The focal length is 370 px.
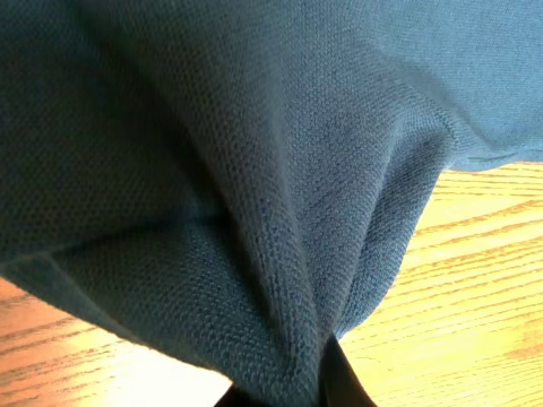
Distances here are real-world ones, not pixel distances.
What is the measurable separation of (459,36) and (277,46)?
0.072 m

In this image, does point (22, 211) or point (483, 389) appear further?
point (483, 389)

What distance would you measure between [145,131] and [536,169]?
0.584 ft

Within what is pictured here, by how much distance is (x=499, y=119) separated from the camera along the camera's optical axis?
14.9 centimetres

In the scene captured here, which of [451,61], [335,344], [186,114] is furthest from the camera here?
[451,61]

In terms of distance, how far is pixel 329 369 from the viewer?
6.5cm

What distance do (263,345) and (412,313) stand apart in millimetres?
141

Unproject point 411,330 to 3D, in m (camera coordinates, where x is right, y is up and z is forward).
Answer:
(0.076, -0.069, 0.194)

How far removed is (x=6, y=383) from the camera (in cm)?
14.2

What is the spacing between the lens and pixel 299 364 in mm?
70

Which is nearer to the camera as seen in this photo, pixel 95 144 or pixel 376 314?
pixel 95 144

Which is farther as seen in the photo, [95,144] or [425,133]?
[425,133]

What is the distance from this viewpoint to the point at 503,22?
133 mm

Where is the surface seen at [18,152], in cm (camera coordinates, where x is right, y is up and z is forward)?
(-6.6, 1.3, 10.0)

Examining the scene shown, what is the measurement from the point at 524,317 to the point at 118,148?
0.249 metres

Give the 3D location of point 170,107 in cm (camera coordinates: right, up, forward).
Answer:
(-2.7, 2.5, 10.0)

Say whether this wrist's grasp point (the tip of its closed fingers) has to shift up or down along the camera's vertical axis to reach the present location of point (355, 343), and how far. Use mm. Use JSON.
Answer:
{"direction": "down", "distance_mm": 38}

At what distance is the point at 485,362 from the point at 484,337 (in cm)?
2.5

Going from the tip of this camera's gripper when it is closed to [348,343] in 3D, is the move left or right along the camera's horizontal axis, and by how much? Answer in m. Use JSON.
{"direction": "right", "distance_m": 0.034}

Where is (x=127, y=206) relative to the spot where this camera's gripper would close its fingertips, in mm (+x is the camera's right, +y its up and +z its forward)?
(-45, 33, 7)

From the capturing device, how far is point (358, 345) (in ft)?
0.614

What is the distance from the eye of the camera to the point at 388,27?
0.398 feet

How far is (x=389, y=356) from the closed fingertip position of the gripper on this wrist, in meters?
0.130

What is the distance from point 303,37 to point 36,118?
7.9 centimetres

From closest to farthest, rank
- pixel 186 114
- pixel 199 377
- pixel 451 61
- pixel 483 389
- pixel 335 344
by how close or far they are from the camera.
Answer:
1. pixel 335 344
2. pixel 186 114
3. pixel 451 61
4. pixel 199 377
5. pixel 483 389

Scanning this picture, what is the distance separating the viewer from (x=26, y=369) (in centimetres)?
14.2

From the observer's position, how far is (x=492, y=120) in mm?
149
